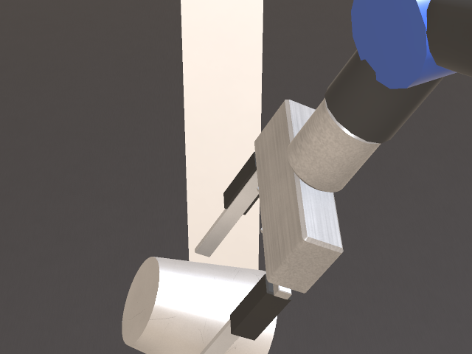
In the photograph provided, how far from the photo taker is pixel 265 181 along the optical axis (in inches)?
22.67

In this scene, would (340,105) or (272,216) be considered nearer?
(340,105)

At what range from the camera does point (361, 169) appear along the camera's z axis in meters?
2.645

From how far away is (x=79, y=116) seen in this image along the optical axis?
2.898 m

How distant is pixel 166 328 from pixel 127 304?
0.056m

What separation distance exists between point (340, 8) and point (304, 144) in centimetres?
315.3

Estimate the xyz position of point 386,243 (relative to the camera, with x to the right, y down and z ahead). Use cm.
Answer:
(37.2, 16.4, 236.1)

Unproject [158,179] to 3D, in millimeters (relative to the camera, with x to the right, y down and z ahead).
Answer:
(-212, 7, 2602)

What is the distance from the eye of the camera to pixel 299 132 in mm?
539

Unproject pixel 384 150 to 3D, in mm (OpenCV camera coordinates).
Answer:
(426, -75, 2731)

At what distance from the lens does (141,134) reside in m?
2.806

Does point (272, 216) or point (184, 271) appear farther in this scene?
point (184, 271)

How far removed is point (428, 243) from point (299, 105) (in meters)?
1.838

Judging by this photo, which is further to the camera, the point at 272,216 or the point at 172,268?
the point at 172,268

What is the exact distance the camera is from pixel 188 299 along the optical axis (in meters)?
0.611

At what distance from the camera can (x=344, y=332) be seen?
2.086 metres

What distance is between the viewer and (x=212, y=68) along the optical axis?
1.152 metres

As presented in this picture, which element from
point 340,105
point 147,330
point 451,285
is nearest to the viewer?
point 340,105

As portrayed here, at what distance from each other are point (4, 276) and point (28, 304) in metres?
0.126

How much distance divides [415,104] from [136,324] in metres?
0.244

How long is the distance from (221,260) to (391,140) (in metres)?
1.558

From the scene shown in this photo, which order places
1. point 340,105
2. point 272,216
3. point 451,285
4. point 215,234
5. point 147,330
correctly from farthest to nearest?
point 451,285 → point 215,234 → point 147,330 → point 272,216 → point 340,105

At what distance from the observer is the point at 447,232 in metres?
2.398
